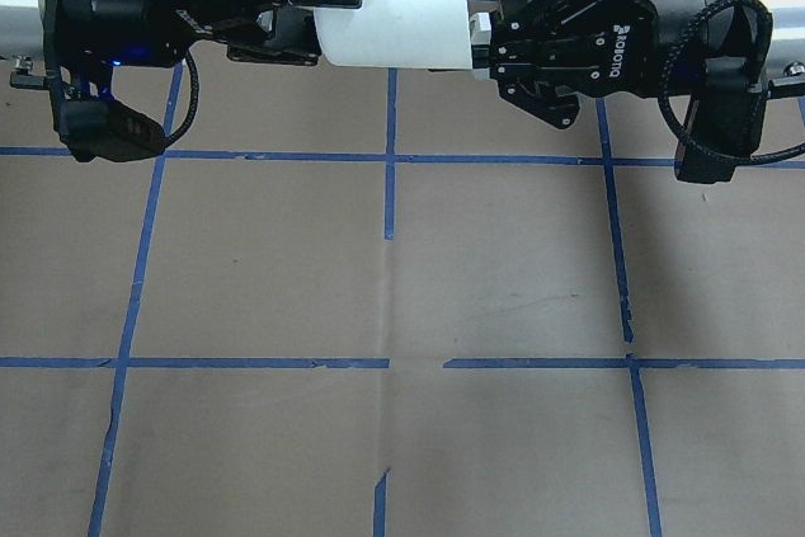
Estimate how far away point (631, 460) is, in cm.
81.5
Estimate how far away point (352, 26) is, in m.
0.483
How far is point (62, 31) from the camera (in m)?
0.492
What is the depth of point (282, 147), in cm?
97.2
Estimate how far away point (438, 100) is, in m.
1.008
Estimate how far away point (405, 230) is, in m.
0.925
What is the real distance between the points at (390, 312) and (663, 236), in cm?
30.1
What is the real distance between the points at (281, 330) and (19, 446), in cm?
25.1
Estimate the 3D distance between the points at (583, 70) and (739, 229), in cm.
47.8
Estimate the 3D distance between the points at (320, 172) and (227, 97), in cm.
15.0
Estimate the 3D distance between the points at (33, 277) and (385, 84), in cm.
42.3
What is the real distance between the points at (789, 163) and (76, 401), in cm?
77.8
